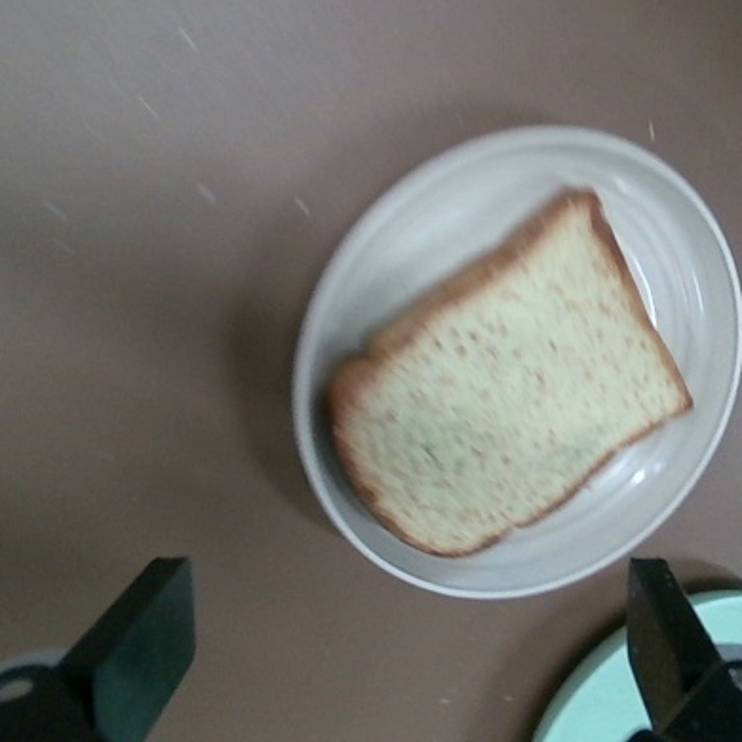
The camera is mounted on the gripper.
Could you estimate how far the bread slice is from the camera?
[A] 0.290 m [B] 0.480 m
-> A
How wide does the bread slice measure?
[A] 0.139 m [B] 0.198 m
-> A
